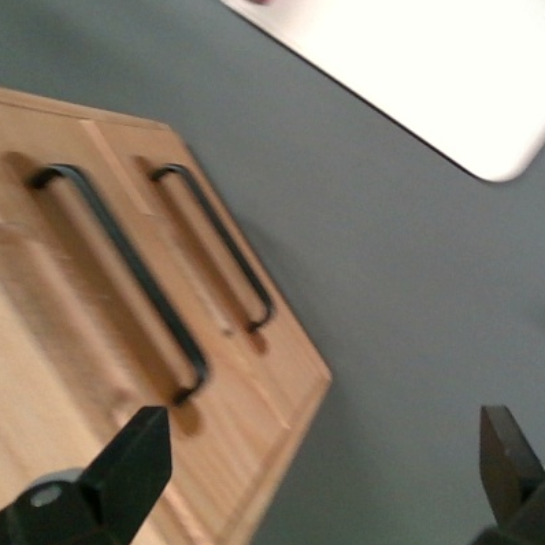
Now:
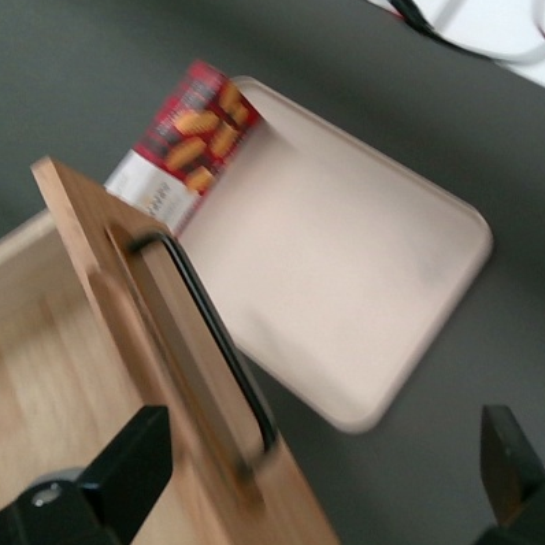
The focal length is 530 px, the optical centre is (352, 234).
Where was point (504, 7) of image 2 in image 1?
out of view
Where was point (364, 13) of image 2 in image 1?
out of view
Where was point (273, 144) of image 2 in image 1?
out of view
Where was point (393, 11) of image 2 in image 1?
out of view
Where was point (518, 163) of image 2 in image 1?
out of view
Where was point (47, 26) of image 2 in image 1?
out of view
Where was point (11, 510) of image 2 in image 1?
on the gripper
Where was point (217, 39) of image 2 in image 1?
out of view
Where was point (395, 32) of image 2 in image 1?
out of view
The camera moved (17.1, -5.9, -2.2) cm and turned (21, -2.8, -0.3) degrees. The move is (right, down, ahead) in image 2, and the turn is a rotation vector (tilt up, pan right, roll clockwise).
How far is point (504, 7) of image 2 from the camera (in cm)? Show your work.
Same point in image 1: out of view, so can't triangulate
Estimated depth ≈ 62.3 cm
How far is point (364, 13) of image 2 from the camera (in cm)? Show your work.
Same point in image 1: out of view, so can't triangulate
Estimated depth ≈ 65.7 cm
